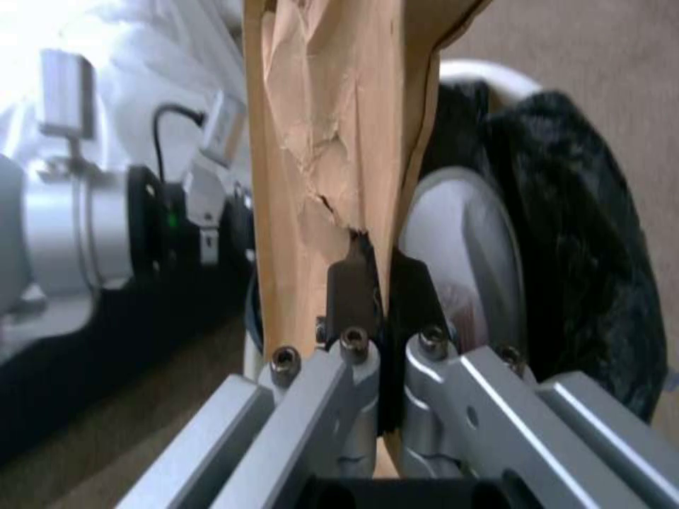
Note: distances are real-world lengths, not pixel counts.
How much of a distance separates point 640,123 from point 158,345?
42.94 inches

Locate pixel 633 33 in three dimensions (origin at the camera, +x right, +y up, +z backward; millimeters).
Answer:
(770, 439, -895)

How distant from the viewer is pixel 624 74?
845 mm

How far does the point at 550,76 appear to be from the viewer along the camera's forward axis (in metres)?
0.910

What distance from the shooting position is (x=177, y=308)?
1.984 ft

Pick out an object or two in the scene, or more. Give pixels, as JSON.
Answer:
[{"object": "crumpled brown paper bag", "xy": [326, 142]}]

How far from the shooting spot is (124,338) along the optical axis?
0.583 metres

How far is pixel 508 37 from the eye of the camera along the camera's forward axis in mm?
1022

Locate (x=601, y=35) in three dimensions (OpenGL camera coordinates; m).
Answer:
(0.710, 0.450, -0.923)

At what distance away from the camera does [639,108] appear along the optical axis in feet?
2.598

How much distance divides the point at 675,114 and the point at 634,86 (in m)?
0.102

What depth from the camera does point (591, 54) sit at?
903 mm

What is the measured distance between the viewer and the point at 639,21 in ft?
2.975
